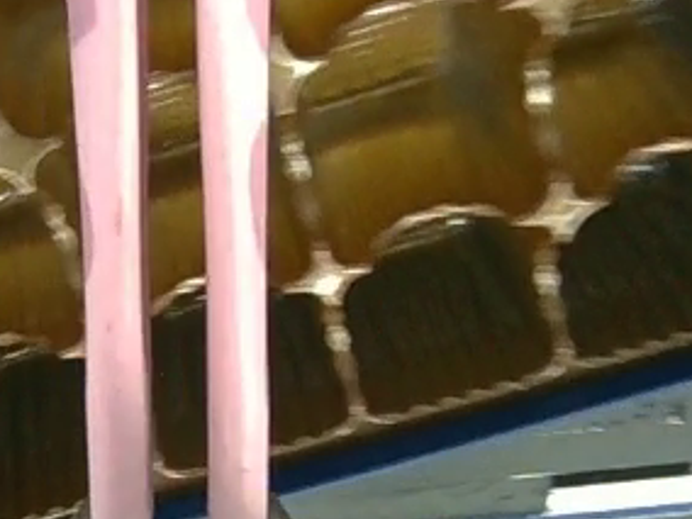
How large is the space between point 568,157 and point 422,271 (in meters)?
0.054

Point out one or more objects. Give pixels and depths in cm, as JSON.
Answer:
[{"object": "brown gridded insert", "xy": [515, 81], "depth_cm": 19.3}]

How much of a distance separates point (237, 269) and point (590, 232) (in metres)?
0.149

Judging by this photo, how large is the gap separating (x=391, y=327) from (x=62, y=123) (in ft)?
0.310

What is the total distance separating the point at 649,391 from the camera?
22.1 cm

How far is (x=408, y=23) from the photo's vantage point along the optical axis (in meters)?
0.214

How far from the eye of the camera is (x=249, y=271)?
4.08 inches

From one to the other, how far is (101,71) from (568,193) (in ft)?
0.365

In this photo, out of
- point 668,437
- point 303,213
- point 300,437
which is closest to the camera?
point 303,213

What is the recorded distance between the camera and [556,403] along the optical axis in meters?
0.219

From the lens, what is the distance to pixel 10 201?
0.218 m

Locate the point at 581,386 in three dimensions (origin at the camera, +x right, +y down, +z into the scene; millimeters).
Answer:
(46, 26, 219)

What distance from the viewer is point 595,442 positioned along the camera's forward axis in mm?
322

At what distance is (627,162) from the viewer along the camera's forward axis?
200 mm

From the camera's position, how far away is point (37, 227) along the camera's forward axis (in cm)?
21.6

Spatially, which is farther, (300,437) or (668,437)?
(668,437)

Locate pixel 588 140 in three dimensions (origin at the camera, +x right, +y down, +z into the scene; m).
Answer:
(0.043, -0.021, 0.204)

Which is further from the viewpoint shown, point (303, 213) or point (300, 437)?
point (300, 437)
